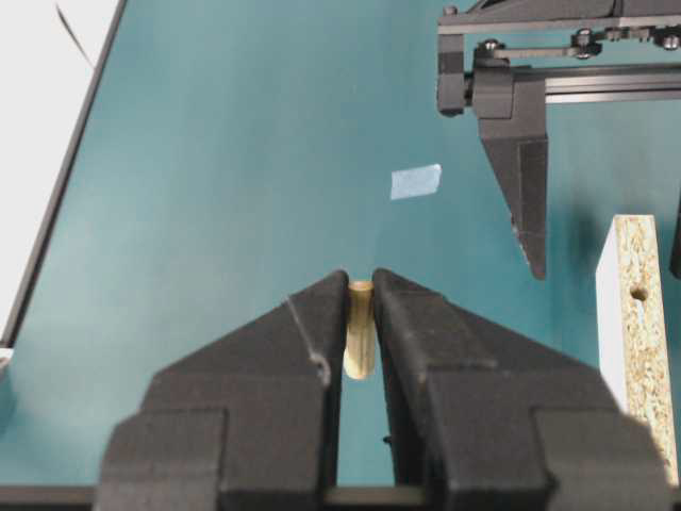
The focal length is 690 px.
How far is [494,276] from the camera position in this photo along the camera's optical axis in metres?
0.348

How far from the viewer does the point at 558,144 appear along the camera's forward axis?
0.386 metres

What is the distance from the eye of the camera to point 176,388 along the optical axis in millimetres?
81

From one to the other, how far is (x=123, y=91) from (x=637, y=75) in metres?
0.349

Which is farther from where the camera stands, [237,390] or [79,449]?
[79,449]

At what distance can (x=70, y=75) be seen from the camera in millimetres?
544

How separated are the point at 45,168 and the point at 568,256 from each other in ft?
1.201

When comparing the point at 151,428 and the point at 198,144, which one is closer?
the point at 151,428

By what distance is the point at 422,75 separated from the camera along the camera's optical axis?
420 millimetres

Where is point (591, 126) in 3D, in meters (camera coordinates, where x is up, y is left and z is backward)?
(0.078, -0.143, -0.387)

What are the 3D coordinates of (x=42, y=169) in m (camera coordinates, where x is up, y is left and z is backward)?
(0.069, 0.212, -0.499)

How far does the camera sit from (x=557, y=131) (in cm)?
39.0

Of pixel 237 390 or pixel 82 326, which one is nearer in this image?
pixel 237 390

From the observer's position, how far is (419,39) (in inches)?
17.05

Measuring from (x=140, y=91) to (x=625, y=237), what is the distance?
0.345 metres

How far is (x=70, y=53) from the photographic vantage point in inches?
21.86

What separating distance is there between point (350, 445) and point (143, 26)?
353 mm
